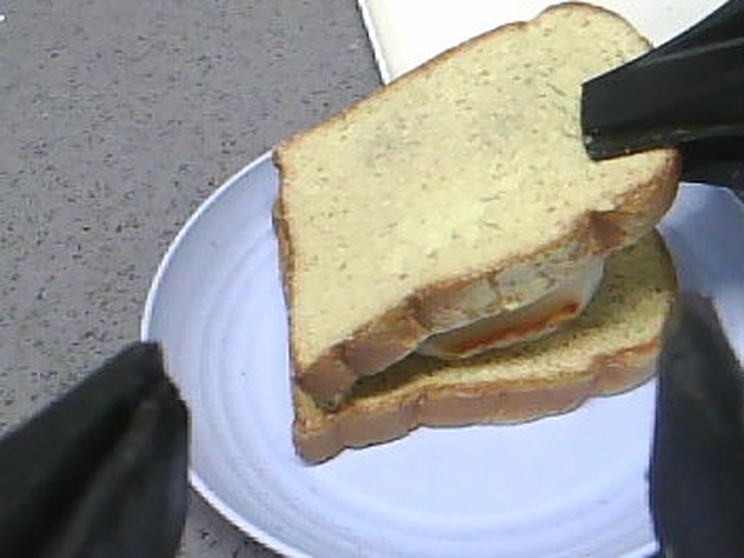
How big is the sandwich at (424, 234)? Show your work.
Actual size ≈ 13.7 cm
Edges: (281, 263), (678, 185)
Apparent size = √((678 − 281)² + (263 − 185)²) = 405 px
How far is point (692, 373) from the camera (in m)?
0.11
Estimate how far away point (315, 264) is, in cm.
34.6
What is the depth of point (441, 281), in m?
0.32
